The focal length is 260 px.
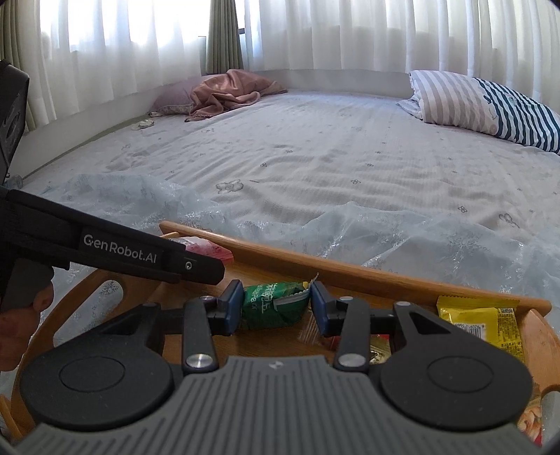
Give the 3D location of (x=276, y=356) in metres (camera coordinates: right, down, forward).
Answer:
(-0.001, 0.082, 0.147)

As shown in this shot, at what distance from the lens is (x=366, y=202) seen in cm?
29.7

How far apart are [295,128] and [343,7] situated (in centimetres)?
104.6

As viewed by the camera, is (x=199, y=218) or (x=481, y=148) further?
(x=481, y=148)

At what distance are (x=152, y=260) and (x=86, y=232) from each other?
0.036 metres

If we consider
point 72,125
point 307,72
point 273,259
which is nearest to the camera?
point 273,259

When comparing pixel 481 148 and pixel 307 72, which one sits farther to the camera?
pixel 307 72

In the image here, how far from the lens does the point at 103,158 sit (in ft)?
1.964

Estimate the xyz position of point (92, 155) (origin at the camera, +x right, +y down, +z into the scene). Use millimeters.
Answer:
(-575, -209, 643)

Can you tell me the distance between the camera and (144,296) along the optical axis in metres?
0.188

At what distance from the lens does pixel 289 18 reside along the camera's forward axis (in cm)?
115.6

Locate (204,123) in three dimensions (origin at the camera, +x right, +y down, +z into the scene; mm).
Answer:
(-225, -305, 737)

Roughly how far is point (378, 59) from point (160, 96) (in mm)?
1139

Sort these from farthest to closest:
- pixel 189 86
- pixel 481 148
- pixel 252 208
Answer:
pixel 189 86
pixel 481 148
pixel 252 208

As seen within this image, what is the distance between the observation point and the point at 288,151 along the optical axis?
1.564ft

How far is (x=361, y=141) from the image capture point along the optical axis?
0.525 meters

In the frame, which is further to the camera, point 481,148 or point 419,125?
point 419,125

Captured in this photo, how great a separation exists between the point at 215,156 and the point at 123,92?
815mm

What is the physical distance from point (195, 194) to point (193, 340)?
0.251m

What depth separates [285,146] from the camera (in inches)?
19.70

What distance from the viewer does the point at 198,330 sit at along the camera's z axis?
0.071 meters

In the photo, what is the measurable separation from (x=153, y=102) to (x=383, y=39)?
123.5 cm

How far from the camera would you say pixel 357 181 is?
34.8 centimetres
